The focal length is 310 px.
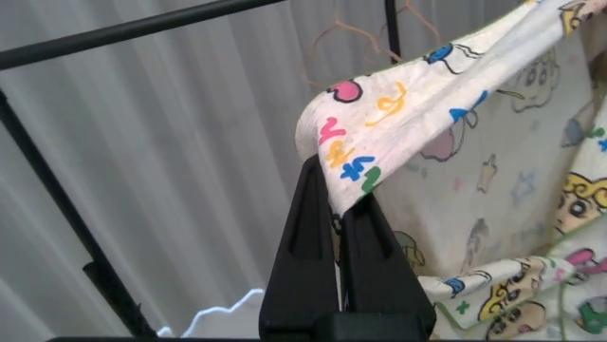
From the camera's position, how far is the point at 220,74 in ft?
3.644

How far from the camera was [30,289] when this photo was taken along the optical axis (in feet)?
3.734

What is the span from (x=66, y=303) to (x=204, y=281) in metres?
0.526

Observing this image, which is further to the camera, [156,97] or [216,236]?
[216,236]

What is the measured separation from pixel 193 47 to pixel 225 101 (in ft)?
0.675

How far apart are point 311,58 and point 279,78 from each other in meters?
0.147

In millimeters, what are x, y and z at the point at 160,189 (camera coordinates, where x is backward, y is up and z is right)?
(-1178, -56, -543)

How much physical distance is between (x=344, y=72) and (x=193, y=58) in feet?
1.890

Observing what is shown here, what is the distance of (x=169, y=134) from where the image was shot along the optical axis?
1.122m

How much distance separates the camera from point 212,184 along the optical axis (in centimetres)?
123.1

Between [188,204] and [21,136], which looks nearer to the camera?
[21,136]

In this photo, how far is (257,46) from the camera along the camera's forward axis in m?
1.116

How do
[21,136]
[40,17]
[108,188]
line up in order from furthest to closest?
[108,188]
[40,17]
[21,136]

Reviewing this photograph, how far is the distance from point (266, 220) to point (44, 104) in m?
0.886

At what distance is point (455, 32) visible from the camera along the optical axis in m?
1.331

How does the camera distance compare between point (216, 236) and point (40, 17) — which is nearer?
point (40, 17)

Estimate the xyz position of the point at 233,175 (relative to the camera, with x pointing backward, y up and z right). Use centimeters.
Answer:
(-124.1, -0.2, -27.6)

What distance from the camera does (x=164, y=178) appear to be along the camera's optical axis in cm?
116.7

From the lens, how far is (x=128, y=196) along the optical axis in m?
1.152

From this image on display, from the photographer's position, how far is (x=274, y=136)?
1240 millimetres

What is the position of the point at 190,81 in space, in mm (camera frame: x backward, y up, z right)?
(-1087, 331, -398)

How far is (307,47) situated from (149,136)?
2.203 ft

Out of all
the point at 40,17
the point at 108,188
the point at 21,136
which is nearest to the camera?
the point at 21,136
